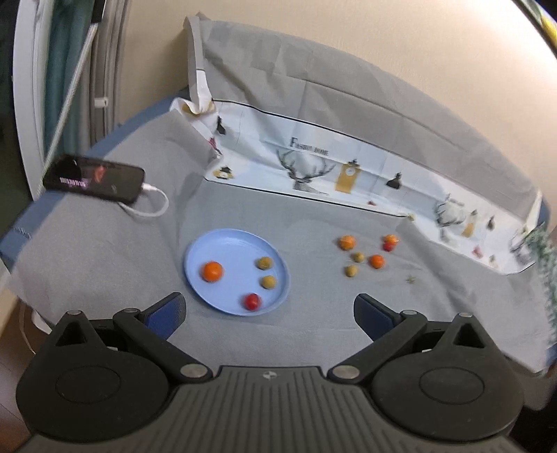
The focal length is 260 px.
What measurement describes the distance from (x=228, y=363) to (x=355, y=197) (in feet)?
2.192

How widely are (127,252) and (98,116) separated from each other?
0.673 m

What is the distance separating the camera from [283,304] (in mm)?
483

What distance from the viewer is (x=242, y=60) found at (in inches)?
24.39

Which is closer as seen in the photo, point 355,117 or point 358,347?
point 358,347

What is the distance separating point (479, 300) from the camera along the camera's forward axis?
675mm

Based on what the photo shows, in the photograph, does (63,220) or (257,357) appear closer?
(63,220)

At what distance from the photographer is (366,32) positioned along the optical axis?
0.635 m

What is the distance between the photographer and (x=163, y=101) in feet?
1.937

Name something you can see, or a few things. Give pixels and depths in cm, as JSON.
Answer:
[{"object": "grey cloth", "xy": [104, 251], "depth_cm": 28.4}]

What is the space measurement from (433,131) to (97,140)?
1.185 m

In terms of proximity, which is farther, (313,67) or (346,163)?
(346,163)

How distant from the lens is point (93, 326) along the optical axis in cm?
7.8

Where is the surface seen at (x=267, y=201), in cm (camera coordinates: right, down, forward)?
(-1.1, -8.3, 69.0)

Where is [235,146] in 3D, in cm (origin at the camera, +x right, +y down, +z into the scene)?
(-10.6, -25.7, 74.1)

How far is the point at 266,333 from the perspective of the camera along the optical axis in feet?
1.402

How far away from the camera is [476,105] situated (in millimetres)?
711

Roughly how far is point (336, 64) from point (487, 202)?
85.0 cm
